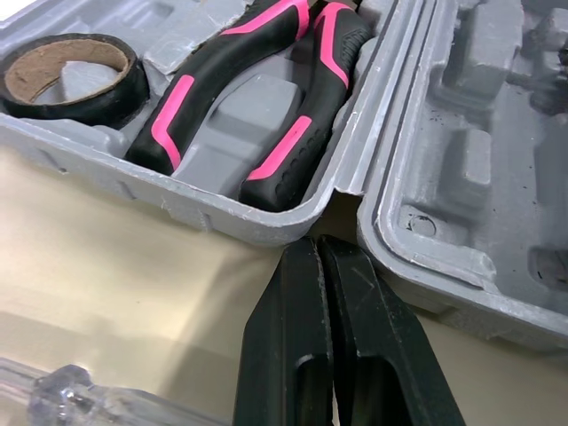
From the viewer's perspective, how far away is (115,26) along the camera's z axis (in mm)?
151

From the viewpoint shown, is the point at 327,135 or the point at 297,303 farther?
the point at 327,135

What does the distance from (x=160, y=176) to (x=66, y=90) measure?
6.3 cm

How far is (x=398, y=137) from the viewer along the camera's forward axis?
0.10 meters

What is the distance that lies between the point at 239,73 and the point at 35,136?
70 millimetres

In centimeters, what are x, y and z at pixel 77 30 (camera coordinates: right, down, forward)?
(-8.4, -7.4, 14.0)

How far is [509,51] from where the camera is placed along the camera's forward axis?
5.23 inches

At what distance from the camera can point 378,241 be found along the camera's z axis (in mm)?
79

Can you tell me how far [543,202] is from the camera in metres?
0.12

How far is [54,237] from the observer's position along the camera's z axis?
4.26 inches

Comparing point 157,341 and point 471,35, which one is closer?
point 157,341

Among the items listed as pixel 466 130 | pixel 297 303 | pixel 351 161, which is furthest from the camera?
pixel 466 130

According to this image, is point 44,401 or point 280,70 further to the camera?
point 280,70

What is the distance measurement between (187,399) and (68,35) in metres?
0.13

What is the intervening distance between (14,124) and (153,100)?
4.4 cm

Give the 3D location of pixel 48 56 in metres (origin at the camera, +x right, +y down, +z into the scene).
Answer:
(-0.084, -0.056, 0.123)

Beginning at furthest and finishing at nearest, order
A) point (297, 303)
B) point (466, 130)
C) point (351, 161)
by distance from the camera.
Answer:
point (466, 130) → point (351, 161) → point (297, 303)

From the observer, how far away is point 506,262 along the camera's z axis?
0.11 meters

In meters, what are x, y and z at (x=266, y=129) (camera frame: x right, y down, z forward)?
(-0.006, -0.028, 0.118)

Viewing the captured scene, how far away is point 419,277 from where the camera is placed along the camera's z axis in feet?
0.25

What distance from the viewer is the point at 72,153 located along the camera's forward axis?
93 mm

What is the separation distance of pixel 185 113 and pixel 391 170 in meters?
0.06
